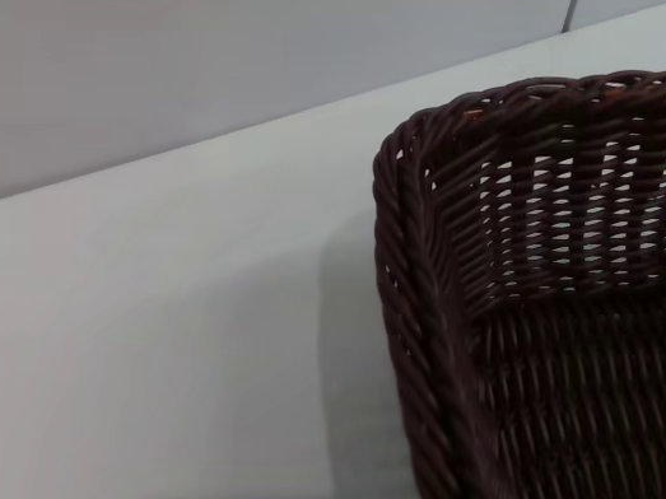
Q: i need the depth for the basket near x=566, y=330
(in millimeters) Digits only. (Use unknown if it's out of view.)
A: 334
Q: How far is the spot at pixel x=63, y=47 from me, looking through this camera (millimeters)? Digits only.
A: 340
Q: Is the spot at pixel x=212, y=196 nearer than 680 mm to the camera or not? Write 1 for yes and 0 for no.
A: 1
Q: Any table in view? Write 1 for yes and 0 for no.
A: 1
